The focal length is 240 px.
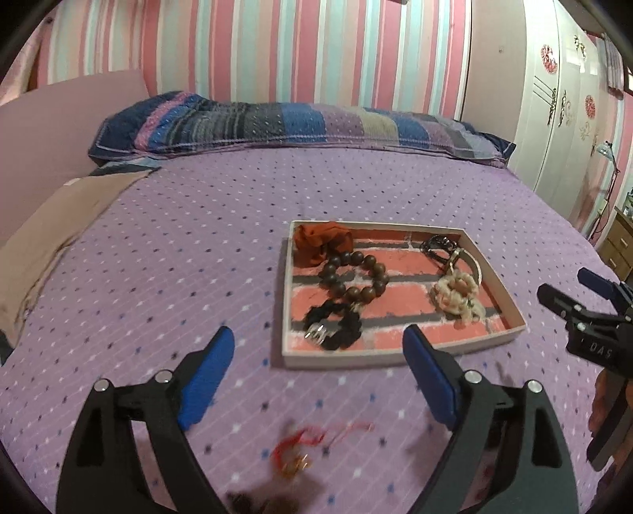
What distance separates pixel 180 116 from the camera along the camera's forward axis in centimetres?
89.5

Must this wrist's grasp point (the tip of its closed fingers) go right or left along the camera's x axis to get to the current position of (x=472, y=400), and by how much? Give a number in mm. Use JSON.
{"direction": "right", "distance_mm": 49}

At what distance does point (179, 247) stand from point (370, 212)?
38.7 centimetres

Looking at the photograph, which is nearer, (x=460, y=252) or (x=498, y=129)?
(x=460, y=252)

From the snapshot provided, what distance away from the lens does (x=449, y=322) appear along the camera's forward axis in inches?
11.62

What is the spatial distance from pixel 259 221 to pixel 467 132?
58.27 inches

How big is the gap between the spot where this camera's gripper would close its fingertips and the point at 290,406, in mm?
138

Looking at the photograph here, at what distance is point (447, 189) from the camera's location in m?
0.66

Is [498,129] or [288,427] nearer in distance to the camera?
[288,427]

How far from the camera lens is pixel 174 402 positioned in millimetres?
61

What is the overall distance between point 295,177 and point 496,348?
1.982ft

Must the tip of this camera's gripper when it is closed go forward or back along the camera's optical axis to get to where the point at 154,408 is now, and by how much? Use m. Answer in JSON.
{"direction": "back", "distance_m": 0.077}

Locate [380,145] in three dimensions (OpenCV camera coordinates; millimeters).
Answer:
(272, -487, 937)

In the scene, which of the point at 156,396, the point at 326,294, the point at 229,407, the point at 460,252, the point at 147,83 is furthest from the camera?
the point at 147,83

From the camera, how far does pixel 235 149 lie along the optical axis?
86.0 centimetres

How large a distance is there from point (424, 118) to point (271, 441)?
5.009ft

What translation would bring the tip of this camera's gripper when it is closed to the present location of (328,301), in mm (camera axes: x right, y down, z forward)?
(15, 18, 169)

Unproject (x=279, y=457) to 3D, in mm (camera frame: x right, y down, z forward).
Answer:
(-33, 177, 162)

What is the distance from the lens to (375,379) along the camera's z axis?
235 mm

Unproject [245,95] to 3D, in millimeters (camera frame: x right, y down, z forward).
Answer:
(-461, -1056, 1264)

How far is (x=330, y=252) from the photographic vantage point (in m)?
0.37

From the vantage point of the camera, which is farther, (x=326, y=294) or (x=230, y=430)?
(x=326, y=294)

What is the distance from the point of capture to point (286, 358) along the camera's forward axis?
0.23 metres

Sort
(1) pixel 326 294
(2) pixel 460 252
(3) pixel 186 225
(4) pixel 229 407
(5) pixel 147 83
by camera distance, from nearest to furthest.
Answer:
(4) pixel 229 407, (1) pixel 326 294, (2) pixel 460 252, (3) pixel 186 225, (5) pixel 147 83

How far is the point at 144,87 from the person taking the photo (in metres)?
1.02

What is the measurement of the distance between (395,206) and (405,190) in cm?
12.0

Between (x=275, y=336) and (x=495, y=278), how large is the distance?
14.00 inches
